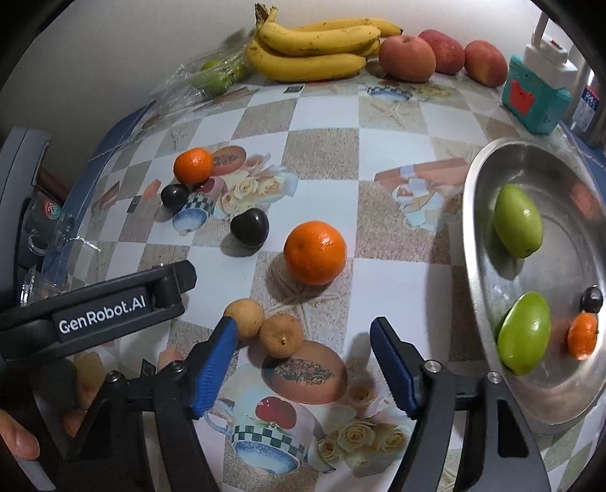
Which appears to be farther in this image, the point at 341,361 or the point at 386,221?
the point at 386,221

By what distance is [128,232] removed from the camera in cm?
21.5

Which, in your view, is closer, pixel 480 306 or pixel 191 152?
pixel 480 306

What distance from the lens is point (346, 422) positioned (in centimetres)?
11.3

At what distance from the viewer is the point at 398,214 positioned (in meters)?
0.150

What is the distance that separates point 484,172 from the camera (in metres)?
0.116

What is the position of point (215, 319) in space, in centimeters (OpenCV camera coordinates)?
(-6.1, 4.2, 15.4)

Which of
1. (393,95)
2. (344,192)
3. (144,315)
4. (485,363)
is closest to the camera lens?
(144,315)

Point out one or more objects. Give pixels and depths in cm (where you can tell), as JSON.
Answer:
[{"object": "teal box", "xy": [534, 100]}, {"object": "dark plum", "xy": [250, 227], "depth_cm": 15.0}, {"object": "steel bowl", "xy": [474, 212], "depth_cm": 10.7}]

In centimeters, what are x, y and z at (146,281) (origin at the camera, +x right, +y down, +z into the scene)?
(-6.2, 0.8, 7.8)

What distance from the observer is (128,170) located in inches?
10.43

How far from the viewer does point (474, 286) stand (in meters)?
0.094

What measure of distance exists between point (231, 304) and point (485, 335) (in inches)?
5.61

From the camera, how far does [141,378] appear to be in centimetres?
6.4

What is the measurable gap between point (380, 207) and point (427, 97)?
17.1cm

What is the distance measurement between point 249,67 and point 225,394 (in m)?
0.418

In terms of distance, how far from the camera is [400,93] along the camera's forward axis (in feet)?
0.633

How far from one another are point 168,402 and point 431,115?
0.282m
